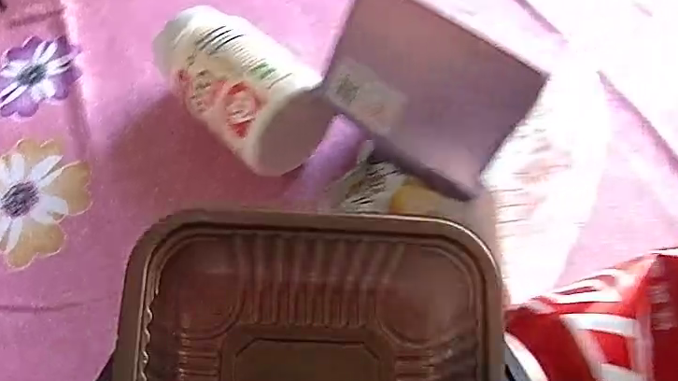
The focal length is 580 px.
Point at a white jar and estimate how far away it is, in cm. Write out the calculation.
Position in the image: (230, 74)
Edge pixels: (205, 125), (280, 45)
Size in the image = sqrt((280 - 205)^2 + (125 - 45)^2) = 110 px
Real size: about 4.5 cm
Distance = focal length * real size / size in the image = 580 * 4.5 / 110 = 23.7 cm
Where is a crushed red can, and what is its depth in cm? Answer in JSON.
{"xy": [666, 339], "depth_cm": 15.2}
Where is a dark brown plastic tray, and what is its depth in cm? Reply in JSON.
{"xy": [307, 373], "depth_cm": 10.3}
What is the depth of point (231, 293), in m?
0.106
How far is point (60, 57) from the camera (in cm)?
29.8
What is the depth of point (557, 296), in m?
0.162
